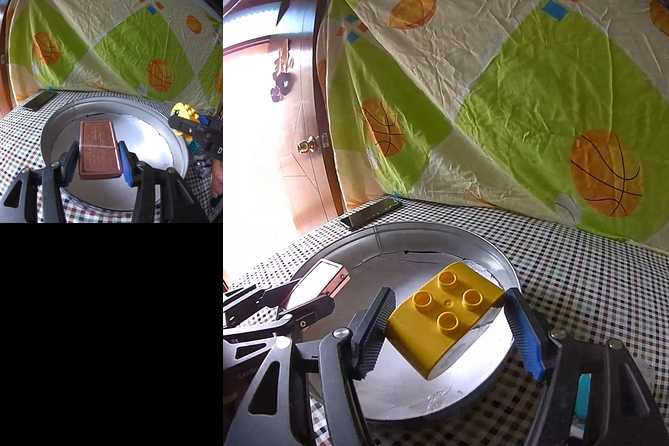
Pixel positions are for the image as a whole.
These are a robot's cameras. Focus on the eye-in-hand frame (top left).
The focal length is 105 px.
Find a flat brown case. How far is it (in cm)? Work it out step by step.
Location: (99, 146)
Endpoints: (79, 151), (118, 148)
Size in pixels = sqrt((118 - 79)^2 + (151 - 148)^2) = 39 px
True size ≈ 4.1 cm
Distance from the camera = focal length * true size / size in pixels = 105 * 4.1 / 39 = 11.0 cm
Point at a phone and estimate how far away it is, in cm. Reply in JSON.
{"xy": [39, 100], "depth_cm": 35.9}
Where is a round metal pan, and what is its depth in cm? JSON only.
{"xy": [60, 123], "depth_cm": 22.7}
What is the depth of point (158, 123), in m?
0.239
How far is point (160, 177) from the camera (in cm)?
6.2
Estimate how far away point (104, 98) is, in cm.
28.2
